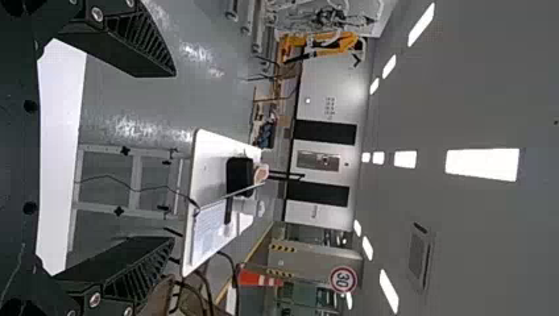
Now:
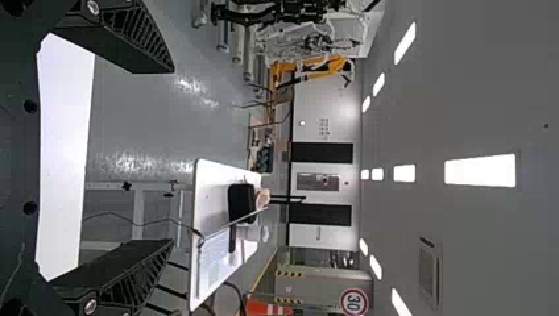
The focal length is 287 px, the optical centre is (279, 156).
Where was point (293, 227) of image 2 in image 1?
[290, 203]
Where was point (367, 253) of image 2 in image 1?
[360, 234]
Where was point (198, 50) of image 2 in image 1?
[205, 16]
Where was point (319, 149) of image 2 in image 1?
[322, 128]
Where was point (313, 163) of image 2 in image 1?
[315, 142]
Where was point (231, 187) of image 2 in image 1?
[230, 160]
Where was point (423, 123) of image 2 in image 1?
[430, 110]
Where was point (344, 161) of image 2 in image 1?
[346, 142]
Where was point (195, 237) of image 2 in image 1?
[191, 207]
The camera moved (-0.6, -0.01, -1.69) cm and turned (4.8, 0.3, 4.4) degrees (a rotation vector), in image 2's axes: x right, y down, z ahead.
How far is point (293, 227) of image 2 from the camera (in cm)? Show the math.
In image 1: (290, 203)
Lens distortion: small
With the camera's turn undone = (290, 203) rotated by (-4.8, -0.3, -4.4) degrees = (293, 227)
Parallax in x = 293 - 293 = 0 px, too small to triangulate
Depth ≈ 979.2 cm
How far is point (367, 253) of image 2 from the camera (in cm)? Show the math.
In image 1: (360, 234)
Lens distortion: small
With the camera's turn undone = (360, 234) rotated by (-4.8, -0.3, -4.4) degrees = (367, 254)
Parallax in y = 254 - 253 = 1 px, too small to triangulate
Depth ≈ 825.5 cm
